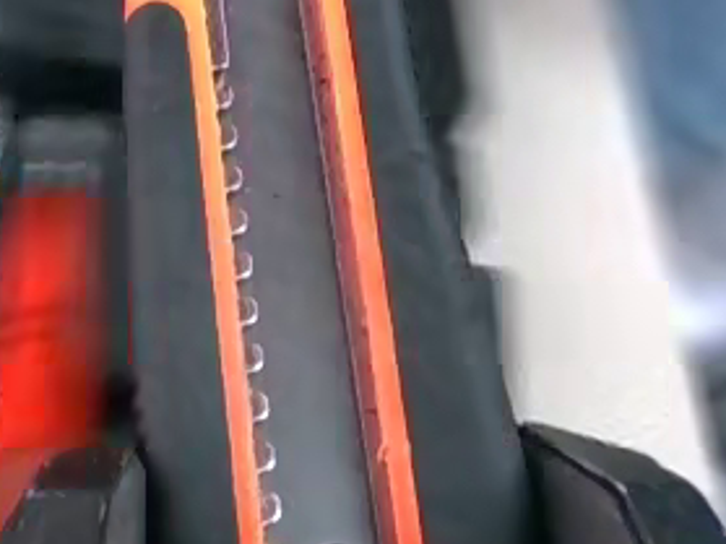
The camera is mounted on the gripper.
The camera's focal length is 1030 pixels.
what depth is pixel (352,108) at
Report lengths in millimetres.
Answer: 106 mm
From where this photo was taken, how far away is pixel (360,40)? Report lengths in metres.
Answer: 0.110 m
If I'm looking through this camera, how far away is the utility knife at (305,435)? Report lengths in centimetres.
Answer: 9.1 cm
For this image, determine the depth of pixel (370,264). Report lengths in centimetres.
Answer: 9.7 cm
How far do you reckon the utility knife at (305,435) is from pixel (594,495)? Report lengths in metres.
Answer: 0.027 m
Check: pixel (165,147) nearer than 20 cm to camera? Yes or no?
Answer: yes
